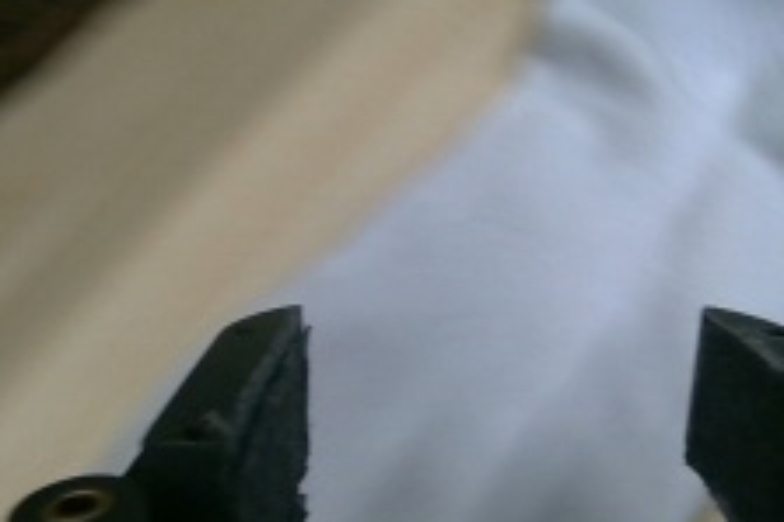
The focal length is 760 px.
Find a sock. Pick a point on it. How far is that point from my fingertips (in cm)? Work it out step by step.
Where the fingertips would meet: pixel (498, 365), depth ≈ 11.4 cm
Sock: pixel (670, 194), depth ≈ 15.2 cm
Forward = object depth − fingertip depth = 15.2 − 11.4 = 3.8 cm
Right of the fingertips ≈ 3.8 cm
Down from the fingertips ≈ -3.2 cm
Total distance = √(forward² + right² + down²) = √(3.8² + 3.8² + (-3.2)²) = 6.3 cm
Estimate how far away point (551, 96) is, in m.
0.163
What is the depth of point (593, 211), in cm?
15.1
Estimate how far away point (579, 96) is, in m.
0.162
